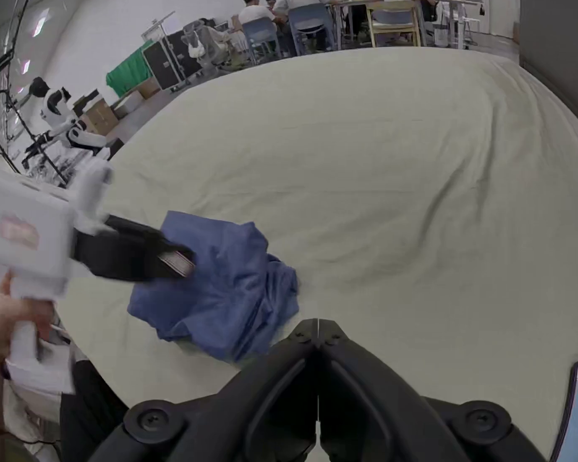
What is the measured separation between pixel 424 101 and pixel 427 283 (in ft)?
1.564

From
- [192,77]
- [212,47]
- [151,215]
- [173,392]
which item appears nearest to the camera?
[173,392]

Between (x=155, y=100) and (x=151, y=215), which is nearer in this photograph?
(x=151, y=215)

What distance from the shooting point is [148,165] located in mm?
714

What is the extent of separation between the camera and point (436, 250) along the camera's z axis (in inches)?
10.16

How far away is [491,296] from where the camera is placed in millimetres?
199

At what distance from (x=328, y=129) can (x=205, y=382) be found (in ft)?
1.694

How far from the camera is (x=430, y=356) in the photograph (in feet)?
0.635

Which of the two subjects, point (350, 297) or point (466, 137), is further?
point (466, 137)

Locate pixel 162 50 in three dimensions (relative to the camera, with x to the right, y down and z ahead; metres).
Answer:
(-2.799, -3.705, 3.637)

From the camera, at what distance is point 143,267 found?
0.680 feet

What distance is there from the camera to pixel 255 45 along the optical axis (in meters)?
3.050

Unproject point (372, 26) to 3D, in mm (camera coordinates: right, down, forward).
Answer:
(850, -2271, 1888)

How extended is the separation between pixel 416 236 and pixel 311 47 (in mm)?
3514

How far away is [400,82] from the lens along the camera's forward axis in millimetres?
561

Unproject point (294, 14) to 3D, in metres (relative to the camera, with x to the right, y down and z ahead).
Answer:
(-0.021, -2.500, 2.014)

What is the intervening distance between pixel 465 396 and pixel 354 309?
0.158 metres

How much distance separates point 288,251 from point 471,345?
10.09 inches

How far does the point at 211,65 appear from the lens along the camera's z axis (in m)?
3.110

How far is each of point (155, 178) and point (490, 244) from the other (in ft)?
2.548

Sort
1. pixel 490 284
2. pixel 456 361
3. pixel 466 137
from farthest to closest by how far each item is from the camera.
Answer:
pixel 466 137 → pixel 490 284 → pixel 456 361

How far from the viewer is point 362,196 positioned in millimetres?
349

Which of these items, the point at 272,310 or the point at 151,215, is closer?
the point at 272,310
